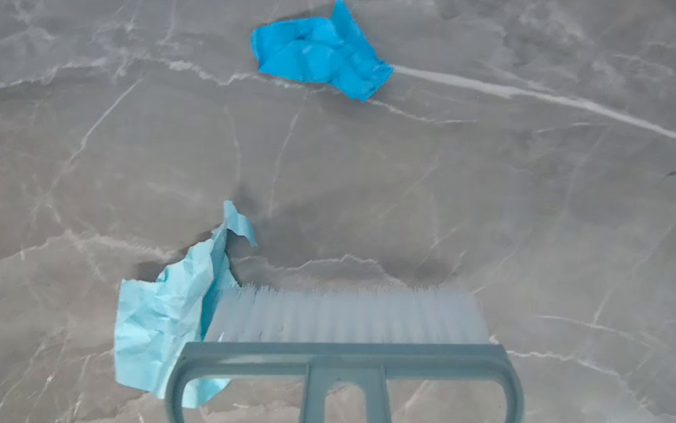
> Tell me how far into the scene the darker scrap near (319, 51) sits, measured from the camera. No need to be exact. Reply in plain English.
From the viewpoint of this photo, the darker scrap near (319, 51) is 7 inches away.
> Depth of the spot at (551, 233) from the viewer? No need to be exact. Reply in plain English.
From the lens, the spot at (551, 233) is about 7 inches away.
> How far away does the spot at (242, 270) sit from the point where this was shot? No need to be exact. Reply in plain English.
The range from the camera to the spot at (242, 270) is 8 inches.
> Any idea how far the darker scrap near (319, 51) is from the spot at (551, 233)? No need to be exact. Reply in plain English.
A straight line from the darker scrap near (319, 51) to the spot at (551, 233) would be 5 inches long.
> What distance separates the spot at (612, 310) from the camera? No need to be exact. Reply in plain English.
The camera is separated from the spot at (612, 310) by 7 inches.
